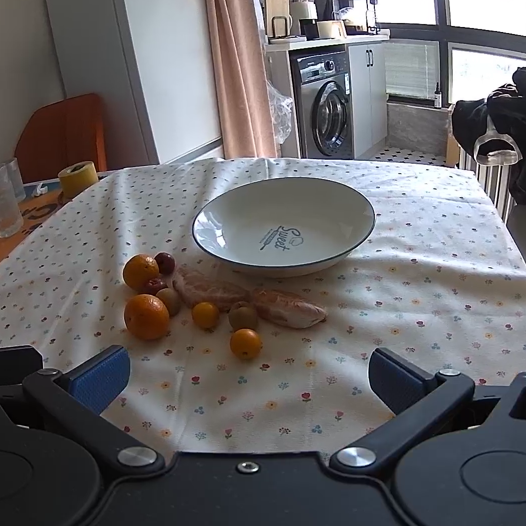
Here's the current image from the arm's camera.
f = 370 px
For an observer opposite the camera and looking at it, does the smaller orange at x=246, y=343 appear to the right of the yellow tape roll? No.
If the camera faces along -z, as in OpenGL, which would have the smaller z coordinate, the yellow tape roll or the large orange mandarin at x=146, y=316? The yellow tape roll.
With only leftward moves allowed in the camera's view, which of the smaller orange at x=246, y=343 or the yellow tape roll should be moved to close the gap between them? The smaller orange.
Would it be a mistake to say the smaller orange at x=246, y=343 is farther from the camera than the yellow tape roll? Yes.
